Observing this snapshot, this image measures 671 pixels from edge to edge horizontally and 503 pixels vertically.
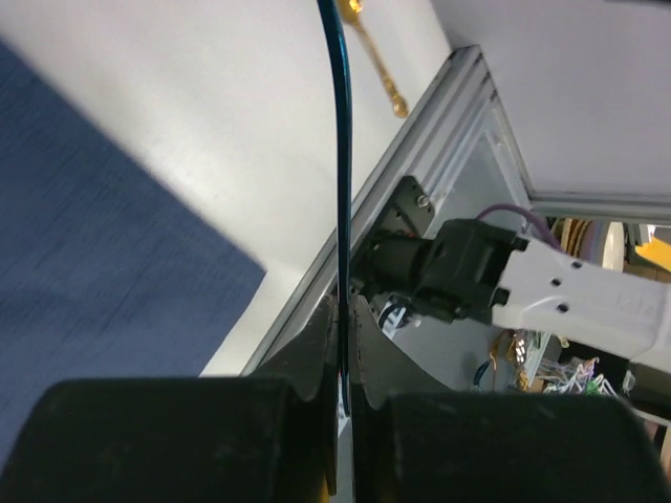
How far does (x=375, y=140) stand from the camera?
425 mm

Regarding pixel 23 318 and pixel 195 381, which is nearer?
pixel 195 381

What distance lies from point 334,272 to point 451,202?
0.210 metres

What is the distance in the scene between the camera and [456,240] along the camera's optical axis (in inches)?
13.44

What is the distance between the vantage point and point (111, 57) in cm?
25.1

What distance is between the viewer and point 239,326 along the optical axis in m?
0.342

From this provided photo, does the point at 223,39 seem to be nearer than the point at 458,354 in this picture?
Yes

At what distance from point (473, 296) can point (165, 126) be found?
10.09 inches

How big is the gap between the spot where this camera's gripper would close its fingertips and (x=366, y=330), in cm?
4.3

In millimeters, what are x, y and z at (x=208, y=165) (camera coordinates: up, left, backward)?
(65, 99, -303)

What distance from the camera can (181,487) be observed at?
29 millimetres

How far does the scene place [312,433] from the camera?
49 millimetres

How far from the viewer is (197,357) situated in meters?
0.316

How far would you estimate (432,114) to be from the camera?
1.582ft

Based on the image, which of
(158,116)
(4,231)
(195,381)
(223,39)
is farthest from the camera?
(223,39)

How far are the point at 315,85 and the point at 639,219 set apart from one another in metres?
0.522

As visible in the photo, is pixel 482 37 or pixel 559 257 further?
pixel 482 37

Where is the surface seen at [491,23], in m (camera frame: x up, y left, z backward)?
(0.279, -0.184, -0.495)

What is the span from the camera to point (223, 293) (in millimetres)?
322

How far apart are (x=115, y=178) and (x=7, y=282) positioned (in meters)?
0.084

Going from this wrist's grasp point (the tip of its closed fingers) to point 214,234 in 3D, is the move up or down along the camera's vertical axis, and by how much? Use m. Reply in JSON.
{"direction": "up", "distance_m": 0.033}

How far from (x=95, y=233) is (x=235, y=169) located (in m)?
0.110

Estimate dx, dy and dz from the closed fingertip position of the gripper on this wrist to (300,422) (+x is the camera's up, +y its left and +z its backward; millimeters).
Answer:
(1, 5, 105)

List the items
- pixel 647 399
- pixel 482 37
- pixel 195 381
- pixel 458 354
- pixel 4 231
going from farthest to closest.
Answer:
pixel 647 399 > pixel 458 354 > pixel 482 37 > pixel 4 231 > pixel 195 381

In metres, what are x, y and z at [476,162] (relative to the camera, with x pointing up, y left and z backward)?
(0.123, -0.186, -0.560)

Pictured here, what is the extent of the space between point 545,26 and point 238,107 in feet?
1.238

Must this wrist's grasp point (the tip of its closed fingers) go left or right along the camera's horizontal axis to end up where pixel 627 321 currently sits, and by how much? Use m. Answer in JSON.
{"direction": "right", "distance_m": 0.195}
